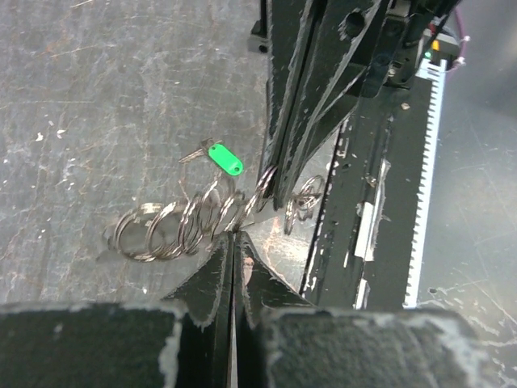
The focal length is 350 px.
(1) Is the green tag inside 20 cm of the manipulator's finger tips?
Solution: no
